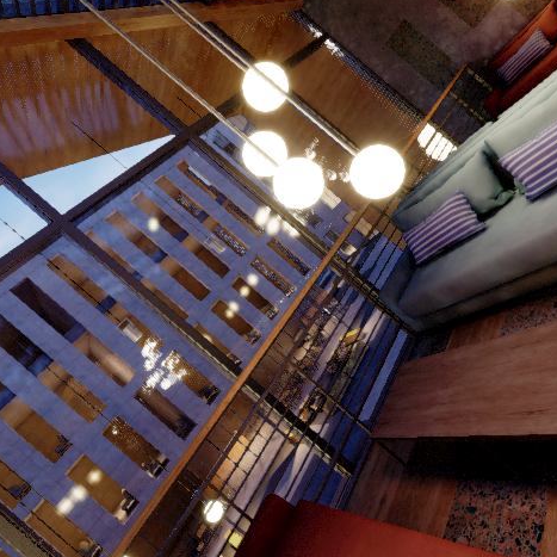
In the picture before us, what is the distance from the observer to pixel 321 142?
28.6ft

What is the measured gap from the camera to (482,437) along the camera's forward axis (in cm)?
180

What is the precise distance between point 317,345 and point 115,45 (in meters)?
24.5

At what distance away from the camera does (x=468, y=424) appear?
1908 mm

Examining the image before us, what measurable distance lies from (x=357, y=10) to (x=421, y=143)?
272 centimetres

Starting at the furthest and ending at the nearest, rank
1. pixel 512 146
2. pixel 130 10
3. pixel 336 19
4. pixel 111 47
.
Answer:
1. pixel 336 19
2. pixel 111 47
3. pixel 130 10
4. pixel 512 146

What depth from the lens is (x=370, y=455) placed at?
3.01m

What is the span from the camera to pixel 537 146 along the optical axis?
2.36 meters

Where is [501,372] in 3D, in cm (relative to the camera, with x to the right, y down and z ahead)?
(109, 45, 195)

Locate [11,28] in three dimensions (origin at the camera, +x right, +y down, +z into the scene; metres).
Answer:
(-3.13, -2.94, 4.16)

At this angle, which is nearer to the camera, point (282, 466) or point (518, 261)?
point (518, 261)

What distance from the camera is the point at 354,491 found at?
9.38ft

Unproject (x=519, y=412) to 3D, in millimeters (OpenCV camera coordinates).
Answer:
(1021, 560, 1709)

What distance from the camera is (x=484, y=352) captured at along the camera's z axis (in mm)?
2164

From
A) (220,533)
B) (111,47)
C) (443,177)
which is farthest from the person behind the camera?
(220,533)

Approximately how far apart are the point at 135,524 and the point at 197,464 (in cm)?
2571

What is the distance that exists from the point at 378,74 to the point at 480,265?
19.1 ft

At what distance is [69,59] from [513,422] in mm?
6560

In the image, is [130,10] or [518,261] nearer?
[518,261]

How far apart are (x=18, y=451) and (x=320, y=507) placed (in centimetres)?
1926

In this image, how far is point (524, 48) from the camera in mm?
5136

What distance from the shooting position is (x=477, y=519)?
1.93 m

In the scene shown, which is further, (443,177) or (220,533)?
(220,533)
